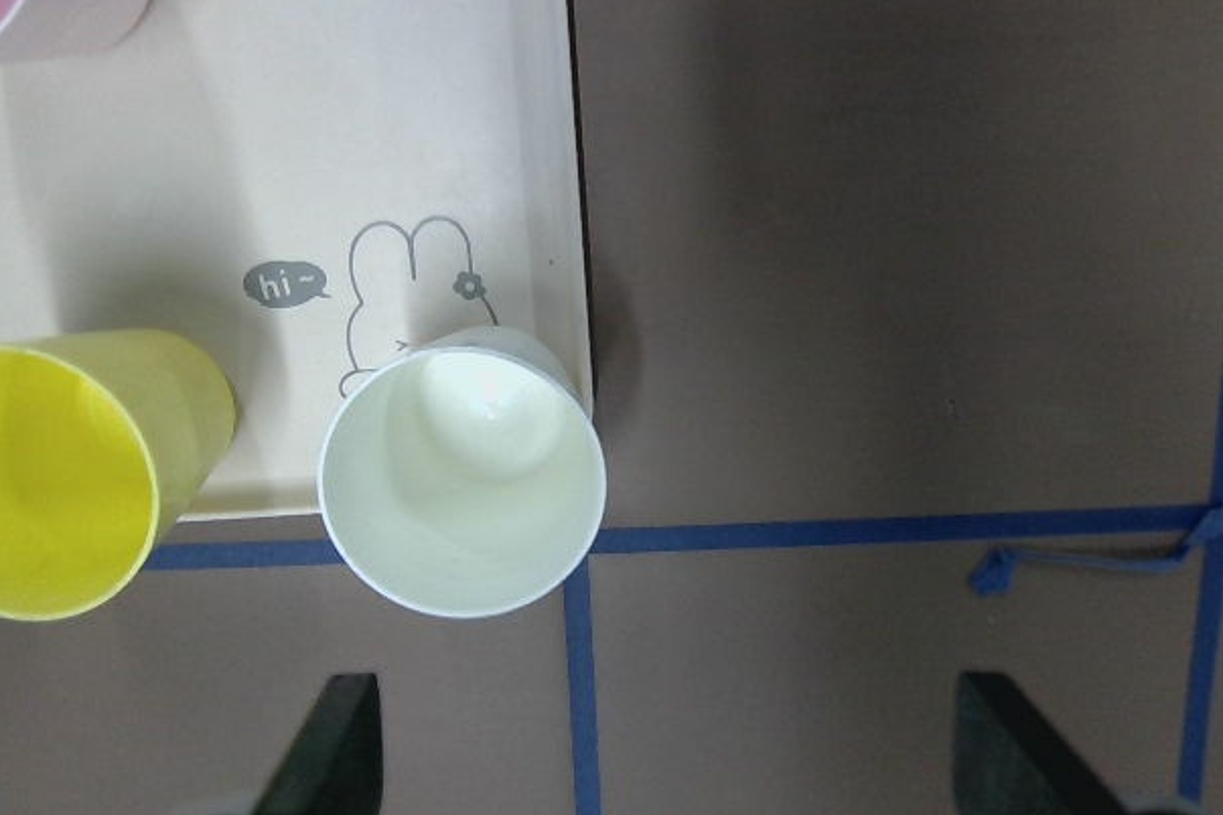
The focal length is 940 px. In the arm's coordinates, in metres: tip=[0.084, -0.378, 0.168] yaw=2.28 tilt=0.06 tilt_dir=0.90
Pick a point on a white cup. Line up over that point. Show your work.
White cup: pixel (461, 463)
Where the gripper would land: (635, 427)
Gap right in the image ≈ -0.062 m
Gap up in the image ≈ -0.011 m
Image right, in the arm's axes = (cos(yaw), sin(yaw)) = (cos(2.28), sin(2.28)) = (-0.651, 0.759)
Image up, in the arm's axes = (-sin(yaw), cos(yaw)) = (-0.759, -0.651)
Move = gap right · image right + gap up · image up = -0.062 · (-0.651, 0.759) + (-0.011) · (-0.759, -0.651) = (0.049, -0.040) m
New position = tip + move = (0.084, -0.378) + (0.049, -0.040) = (0.133, -0.418) m
Length of the move = √(0.049² + (-0.040)²) = 0.063 m
Lined up already (within 0.02 m)? 0.063 ≥ 0.02, so no
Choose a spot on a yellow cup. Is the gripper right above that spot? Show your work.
Yellow cup: pixel (86, 436)
Where the gripper would land: (635, 427)
Gap right in the image ≈ -0.179 m
Gap up in the image ≈ 0.010 m
Image right, in the arm's axes = (cos(yaw), sin(yaw)) = (cos(2.28), sin(2.28)) = (-0.651, 0.759)
Image up, in the arm's axes = (-sin(yaw), cos(yaw)) = (-0.759, -0.651)
Move = gap right · image right + gap up · image up = -0.179 · (-0.651, 0.759) + 0.010 · (-0.759, -0.651) = (0.109, -0.142) m
New position = tip + move = (0.084, -0.378) + (0.109, -0.142) = (0.193, -0.520) m
Length of the move = √(0.109² + (-0.142)²) = 0.179 m
Lined up (within 0.02 m)? 0.179 ≥ 0.02, so no
